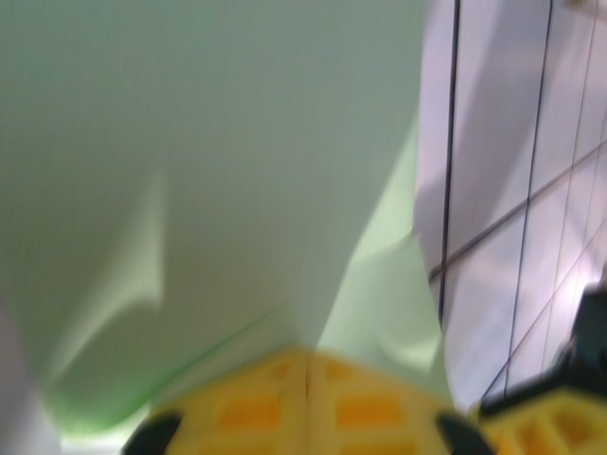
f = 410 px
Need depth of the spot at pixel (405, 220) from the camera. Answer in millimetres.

Around 117 mm.

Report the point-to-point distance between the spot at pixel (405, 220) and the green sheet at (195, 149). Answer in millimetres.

Around 70 mm.

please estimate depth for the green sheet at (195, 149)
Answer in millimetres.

Around 66 mm.

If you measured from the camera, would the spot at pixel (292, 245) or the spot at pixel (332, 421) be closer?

The spot at pixel (332, 421).

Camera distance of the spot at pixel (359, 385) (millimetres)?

Around 75 mm.

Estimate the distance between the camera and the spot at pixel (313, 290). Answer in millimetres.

Around 94 mm.

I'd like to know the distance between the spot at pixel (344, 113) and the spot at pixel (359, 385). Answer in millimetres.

Around 57 mm.

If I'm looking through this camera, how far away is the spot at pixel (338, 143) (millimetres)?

Around 92 mm.

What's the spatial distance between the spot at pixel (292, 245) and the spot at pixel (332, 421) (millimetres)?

Around 36 mm.

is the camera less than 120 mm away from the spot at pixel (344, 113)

Yep.

